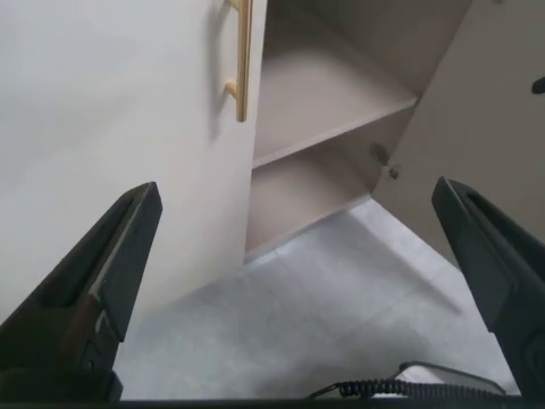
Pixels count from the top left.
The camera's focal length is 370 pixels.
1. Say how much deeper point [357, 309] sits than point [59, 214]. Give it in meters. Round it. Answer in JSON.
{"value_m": 0.49}
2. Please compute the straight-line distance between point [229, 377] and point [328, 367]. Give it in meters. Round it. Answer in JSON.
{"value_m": 0.22}
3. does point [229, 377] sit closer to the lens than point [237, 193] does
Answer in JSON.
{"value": false}
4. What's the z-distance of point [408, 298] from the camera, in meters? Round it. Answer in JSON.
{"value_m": 0.92}
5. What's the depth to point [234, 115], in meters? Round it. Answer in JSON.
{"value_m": 0.44}
